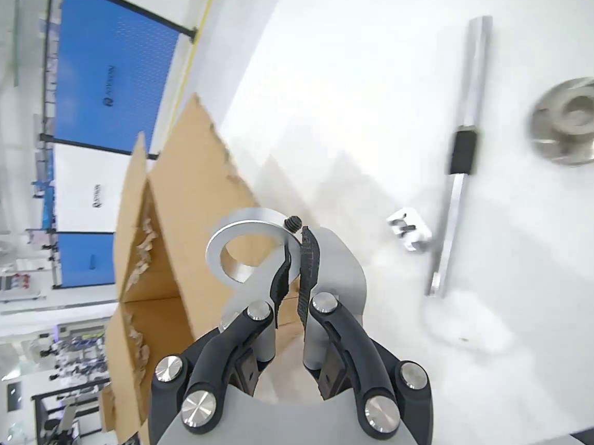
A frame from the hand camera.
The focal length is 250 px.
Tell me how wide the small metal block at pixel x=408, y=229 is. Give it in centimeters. The real-world width of the small metal block at pixel x=408, y=229 is close to 2.6 centimeters.
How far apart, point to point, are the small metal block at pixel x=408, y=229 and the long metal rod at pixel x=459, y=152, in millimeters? The long metal rod at pixel x=459, y=152 lies at a distance from the small metal block at pixel x=408, y=229 of about 76 millimeters.
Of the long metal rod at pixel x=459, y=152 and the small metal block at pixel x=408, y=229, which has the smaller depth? Of the long metal rod at pixel x=459, y=152 and the small metal block at pixel x=408, y=229, the shallower in depth is the long metal rod.
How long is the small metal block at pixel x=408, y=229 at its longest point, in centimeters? The true length of the small metal block at pixel x=408, y=229, not its pixel size, is 4.5 centimeters.
